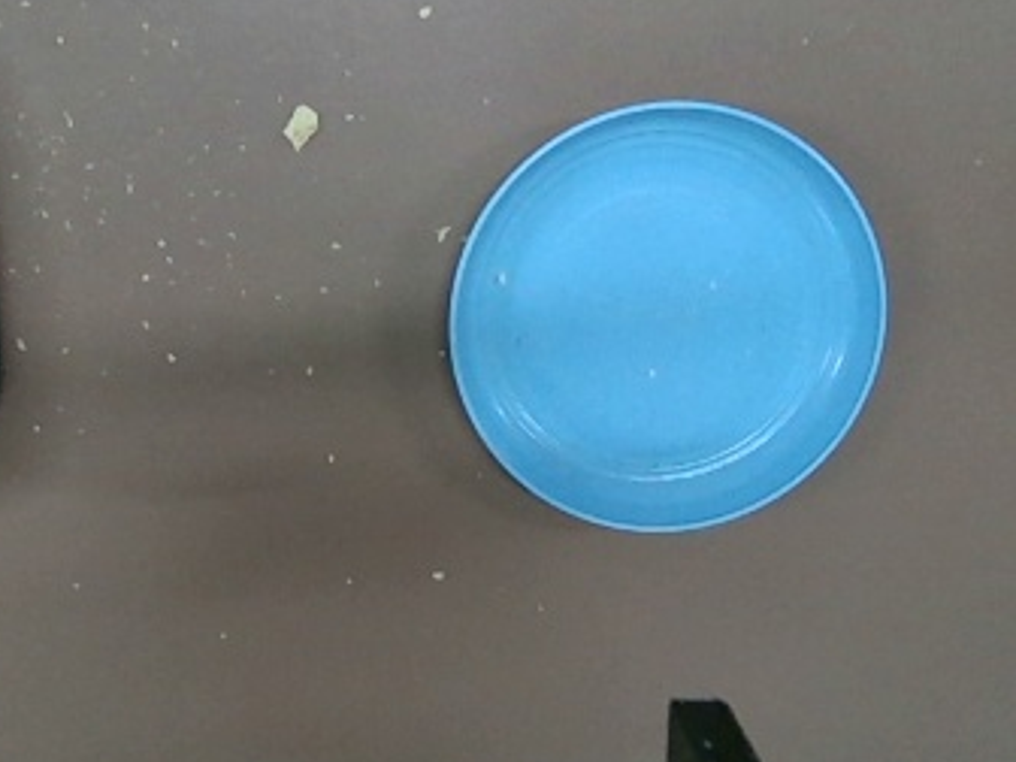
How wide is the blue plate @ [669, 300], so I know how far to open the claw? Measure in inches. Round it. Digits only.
8

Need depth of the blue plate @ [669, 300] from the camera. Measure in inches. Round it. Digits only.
22

